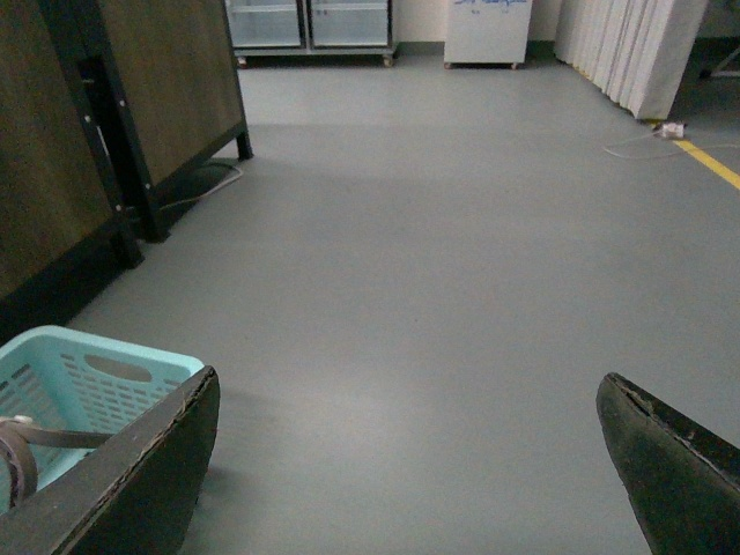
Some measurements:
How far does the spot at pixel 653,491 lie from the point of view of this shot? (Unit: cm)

Roughly 8.2 cm.

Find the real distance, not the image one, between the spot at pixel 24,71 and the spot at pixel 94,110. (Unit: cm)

Roughly 20.0 cm.

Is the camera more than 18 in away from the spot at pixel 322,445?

Yes.

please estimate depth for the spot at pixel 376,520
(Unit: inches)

Roughly 24.0 in.

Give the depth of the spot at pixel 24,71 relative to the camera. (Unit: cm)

Roughly 82.1 cm.

